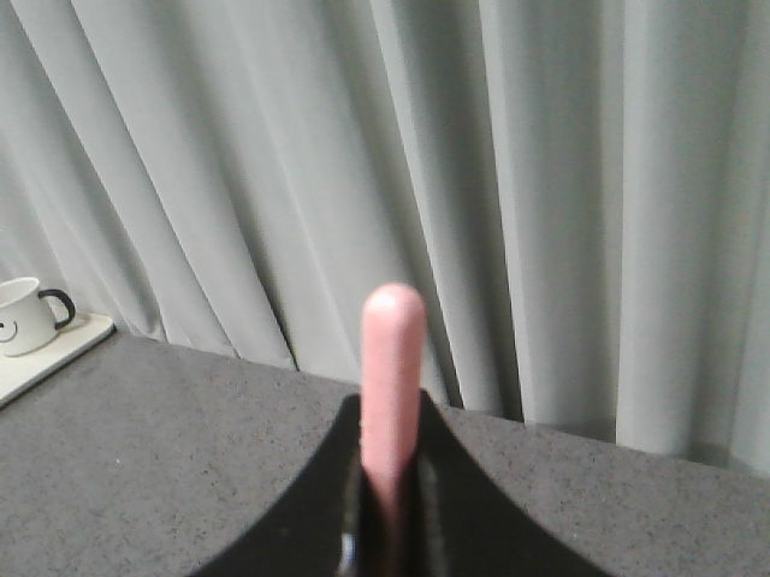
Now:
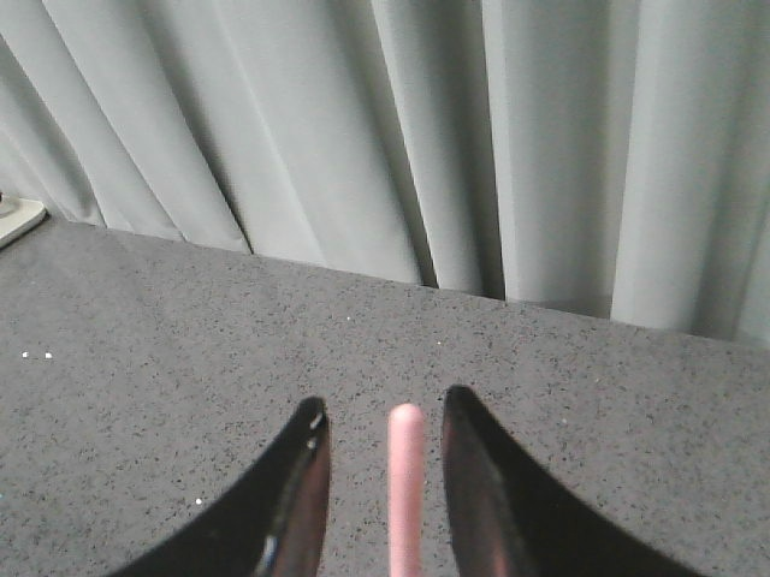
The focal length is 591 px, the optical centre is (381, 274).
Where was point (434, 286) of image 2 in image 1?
[460, 407]
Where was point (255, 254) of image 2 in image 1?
[300, 371]
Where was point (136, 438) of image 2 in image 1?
[199, 540]
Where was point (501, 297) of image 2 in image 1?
[519, 419]
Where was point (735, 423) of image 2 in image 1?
[722, 542]
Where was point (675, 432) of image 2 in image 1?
[671, 548]
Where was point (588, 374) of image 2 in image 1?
[596, 494]
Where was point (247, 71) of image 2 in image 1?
[308, 228]
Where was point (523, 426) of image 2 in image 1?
hidden
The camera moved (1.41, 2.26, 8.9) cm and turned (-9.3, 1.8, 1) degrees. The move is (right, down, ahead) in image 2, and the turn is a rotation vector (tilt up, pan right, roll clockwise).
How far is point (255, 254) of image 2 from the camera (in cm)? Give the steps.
Match in image 1: (300, 371)
Lens distortion: small
Without the rotation = (300, 371) rotated by (9.3, -1.8, -1) degrees = (283, 276)
Shift in x = 283 - 255 = 28 px
Pixels from centre = 283 - 381 = -98 px
Depth = (focal length · move right - pixels from centre · move ahead) / shift = (591 · 1.41 - (-98) · 8.9) / 28 = (833.31 - (-872.2)) / 28 = 1705.51 / 28 = 60.9 cm
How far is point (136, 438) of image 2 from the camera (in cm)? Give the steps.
Match in image 1: (199, 540)
Lens distortion: small
Without the rotation = (199, 540) rotated by (9.3, -1.8, -1) degrees = (193, 437)
Shift in x = 193 - 136 = 57 px
Pixels from centre = 193 - 381 = -188 px
Depth = (focal length · move right - pixels from centre · move ahead) / shift = (591 · 1.41 - (-188) · 8.9) / 57 = (833.31 - (-1673.2)) / 57 = 2506.51 / 57 = 44.0 cm
